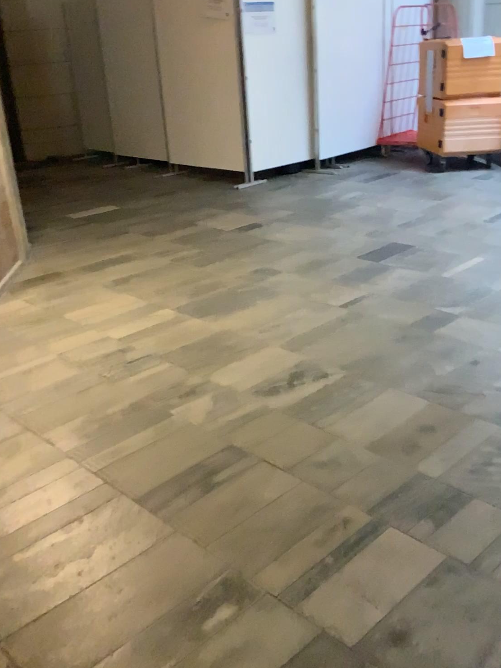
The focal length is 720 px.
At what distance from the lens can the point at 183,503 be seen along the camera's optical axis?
7.98ft

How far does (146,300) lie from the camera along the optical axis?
4.28m

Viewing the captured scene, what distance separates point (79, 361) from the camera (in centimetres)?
355

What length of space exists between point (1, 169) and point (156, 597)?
143 inches

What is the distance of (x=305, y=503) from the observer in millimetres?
2385

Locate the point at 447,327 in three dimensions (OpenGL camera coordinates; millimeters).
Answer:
(999, 31, -3622)

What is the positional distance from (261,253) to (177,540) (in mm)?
2982

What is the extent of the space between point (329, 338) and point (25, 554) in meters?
1.86

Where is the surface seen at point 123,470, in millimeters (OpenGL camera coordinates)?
(-464, -494, -2646)

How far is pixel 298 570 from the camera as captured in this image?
2.09m

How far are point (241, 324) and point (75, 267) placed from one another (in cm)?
163

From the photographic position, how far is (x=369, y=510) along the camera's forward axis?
233 centimetres

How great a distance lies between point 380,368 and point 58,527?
5.19 feet

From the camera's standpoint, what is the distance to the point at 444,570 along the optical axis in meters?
2.04

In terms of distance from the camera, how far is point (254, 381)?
3231mm

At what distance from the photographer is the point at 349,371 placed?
128 inches

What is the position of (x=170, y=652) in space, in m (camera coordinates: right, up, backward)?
(-0.20, -0.80, -1.85)
